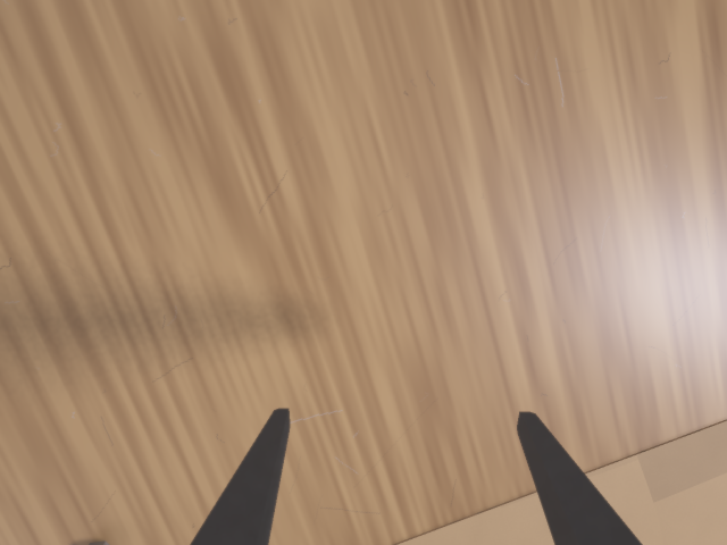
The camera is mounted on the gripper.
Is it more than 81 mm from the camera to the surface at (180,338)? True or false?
True.
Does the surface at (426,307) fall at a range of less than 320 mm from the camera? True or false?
True.
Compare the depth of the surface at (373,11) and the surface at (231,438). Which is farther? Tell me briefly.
I think the surface at (231,438).
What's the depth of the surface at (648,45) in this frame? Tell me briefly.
Maybe 170 mm.
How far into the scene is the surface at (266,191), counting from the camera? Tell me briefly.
About 166 mm from the camera.
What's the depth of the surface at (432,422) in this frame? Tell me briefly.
Approximately 190 mm.
